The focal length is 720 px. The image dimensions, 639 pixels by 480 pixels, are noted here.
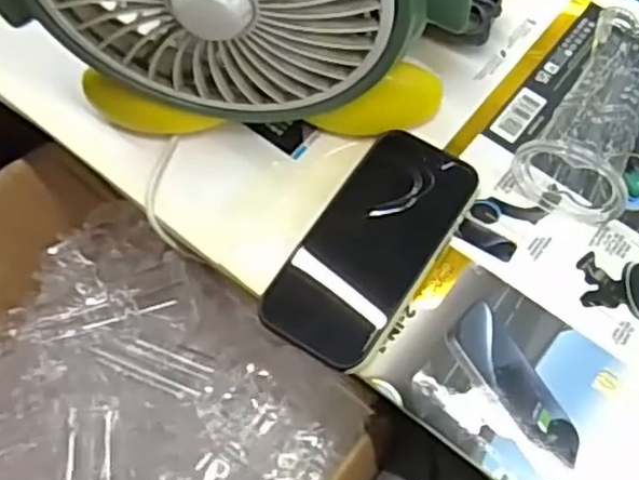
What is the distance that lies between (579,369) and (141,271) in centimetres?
42.6

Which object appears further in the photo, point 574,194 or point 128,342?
point 128,342

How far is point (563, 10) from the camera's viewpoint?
500 millimetres

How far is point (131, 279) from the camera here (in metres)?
0.692

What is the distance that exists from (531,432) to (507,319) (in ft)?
0.223

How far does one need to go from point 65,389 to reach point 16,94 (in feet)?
0.854

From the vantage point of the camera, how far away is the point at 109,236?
0.694 meters

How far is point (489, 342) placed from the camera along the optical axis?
41.9 centimetres

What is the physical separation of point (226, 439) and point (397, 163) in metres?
0.281

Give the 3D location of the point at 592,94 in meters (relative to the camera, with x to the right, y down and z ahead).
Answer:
(0.176, -0.094, 0.434)

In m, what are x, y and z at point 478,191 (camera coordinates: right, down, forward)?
(0.105, -0.031, 0.454)

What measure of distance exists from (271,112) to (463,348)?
0.192m

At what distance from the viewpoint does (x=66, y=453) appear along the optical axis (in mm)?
596

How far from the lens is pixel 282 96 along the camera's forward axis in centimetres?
46.3

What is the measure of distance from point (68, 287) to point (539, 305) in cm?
39.7

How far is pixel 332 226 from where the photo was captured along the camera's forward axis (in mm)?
707

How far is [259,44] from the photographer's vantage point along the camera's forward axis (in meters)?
0.417

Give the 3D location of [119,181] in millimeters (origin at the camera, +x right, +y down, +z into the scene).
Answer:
(-124, -40, 515)

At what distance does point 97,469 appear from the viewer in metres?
0.598
